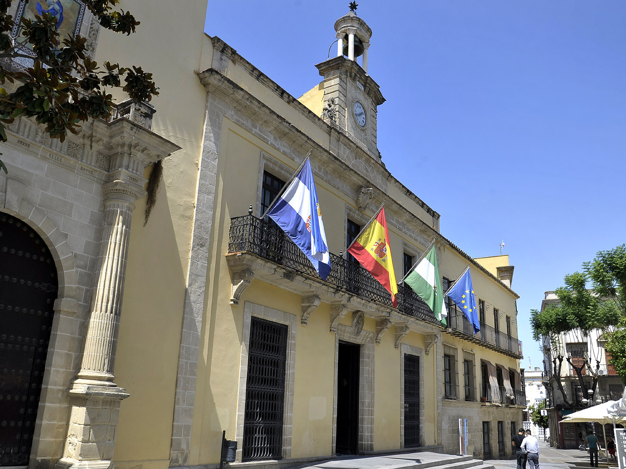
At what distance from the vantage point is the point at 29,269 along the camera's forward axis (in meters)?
6.94

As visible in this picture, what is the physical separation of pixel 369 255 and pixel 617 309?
89.4 feet

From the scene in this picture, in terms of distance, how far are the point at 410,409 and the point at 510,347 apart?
13.1 m

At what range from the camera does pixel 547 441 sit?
6228 centimetres

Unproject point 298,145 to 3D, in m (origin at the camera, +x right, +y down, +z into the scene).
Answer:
(-0.35, -2.10, 12.48)

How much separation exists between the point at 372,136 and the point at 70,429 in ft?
41.4

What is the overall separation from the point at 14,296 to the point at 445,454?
42.1 ft

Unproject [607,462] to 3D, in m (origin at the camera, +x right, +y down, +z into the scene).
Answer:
(11.33, 8.76, 20.63)

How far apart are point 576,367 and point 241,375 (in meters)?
34.8

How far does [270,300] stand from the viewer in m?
11.1

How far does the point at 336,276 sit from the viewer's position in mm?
12469

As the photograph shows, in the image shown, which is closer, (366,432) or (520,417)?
(366,432)

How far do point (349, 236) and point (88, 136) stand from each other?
8.47m

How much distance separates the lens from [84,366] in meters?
6.85

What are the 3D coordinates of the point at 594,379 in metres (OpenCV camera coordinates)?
(18.65, 9.63, 35.58)

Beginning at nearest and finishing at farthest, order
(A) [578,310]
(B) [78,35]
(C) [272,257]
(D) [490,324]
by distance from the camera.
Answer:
(B) [78,35]
(C) [272,257]
(D) [490,324]
(A) [578,310]

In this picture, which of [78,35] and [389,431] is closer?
[78,35]

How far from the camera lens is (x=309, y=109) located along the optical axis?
13.4 m

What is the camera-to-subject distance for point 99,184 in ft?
25.5

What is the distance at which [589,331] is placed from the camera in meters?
39.7

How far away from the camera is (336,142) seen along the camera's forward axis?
14479 millimetres

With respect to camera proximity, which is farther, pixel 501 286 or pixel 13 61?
pixel 501 286

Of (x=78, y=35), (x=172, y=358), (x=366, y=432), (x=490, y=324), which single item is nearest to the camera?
(x=78, y=35)
